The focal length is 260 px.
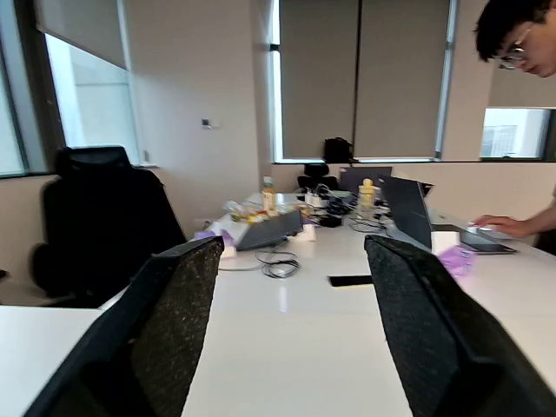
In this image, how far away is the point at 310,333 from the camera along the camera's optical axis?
45.0cm

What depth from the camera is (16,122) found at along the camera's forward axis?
1376 mm

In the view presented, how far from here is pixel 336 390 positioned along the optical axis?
1.116ft

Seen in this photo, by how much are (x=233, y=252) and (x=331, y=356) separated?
45.3 cm

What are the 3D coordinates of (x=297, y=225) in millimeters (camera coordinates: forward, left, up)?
(863, -33, 1)

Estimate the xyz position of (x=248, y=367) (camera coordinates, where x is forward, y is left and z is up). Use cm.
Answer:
(37.8, 5.6, -20.2)

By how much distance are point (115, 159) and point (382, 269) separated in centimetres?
146.3

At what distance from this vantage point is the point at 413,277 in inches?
2.66

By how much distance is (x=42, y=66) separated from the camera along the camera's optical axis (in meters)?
1.422

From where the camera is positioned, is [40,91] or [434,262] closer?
[434,262]

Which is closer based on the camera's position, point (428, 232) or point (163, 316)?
point (163, 316)

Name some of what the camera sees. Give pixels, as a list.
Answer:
- windows (82, 104)

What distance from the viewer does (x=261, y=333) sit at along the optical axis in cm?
45.0

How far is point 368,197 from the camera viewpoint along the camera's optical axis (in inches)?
46.94

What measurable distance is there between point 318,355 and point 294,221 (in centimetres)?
55.8

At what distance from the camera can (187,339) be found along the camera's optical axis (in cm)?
7.1

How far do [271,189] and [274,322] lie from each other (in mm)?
870

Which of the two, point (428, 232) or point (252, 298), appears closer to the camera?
point (252, 298)
